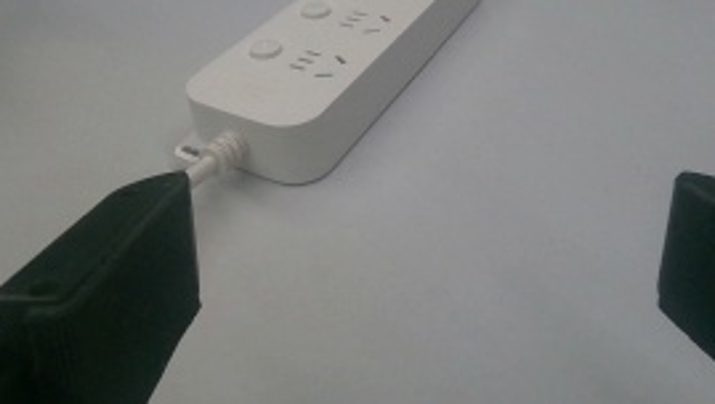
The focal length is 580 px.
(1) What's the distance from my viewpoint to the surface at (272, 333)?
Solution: 19.5 cm
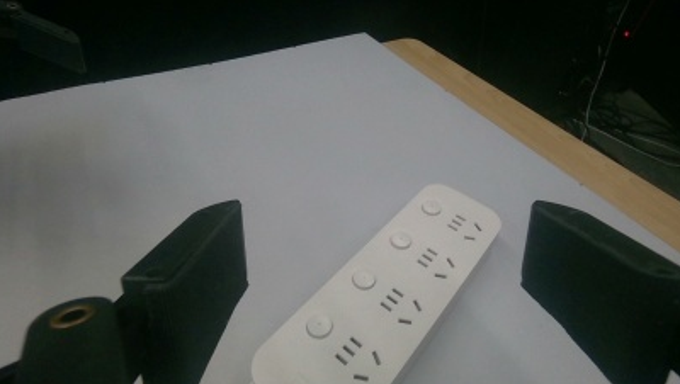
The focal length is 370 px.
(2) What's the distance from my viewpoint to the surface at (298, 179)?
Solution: 35.2 cm
